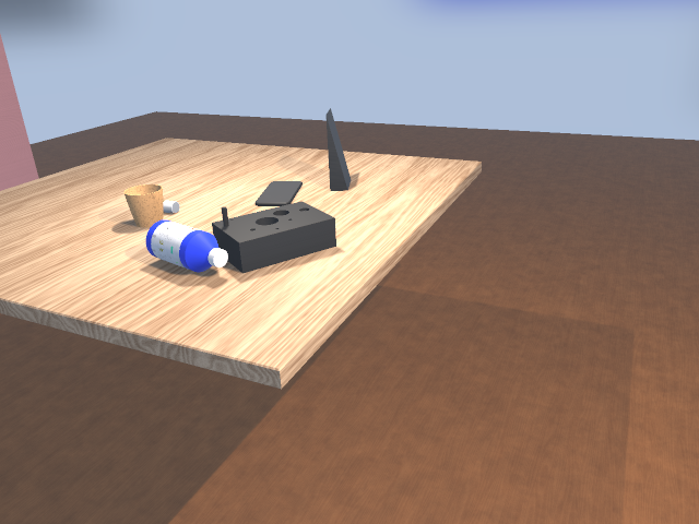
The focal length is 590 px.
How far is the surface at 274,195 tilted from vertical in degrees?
about 90°
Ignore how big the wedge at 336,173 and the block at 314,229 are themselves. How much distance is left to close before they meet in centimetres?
about 23.5 cm
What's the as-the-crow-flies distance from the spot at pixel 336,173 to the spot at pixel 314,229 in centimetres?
about 35.3 cm
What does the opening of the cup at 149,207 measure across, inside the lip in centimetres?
about 7.0 cm
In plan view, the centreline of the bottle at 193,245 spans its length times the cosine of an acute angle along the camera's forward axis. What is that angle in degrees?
about 51°
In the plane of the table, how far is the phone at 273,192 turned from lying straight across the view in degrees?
about 83°
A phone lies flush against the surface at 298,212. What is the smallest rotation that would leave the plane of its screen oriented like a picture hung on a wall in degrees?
about 87°
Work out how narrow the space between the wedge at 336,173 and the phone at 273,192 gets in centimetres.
about 7.2 cm
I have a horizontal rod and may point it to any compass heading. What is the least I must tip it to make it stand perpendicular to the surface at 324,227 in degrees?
about 1°
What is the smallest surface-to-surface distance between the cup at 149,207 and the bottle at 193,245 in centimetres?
about 14.9 cm
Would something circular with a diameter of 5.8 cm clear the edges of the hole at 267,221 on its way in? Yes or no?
no
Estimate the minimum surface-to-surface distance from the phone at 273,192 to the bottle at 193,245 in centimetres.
about 25.5 cm
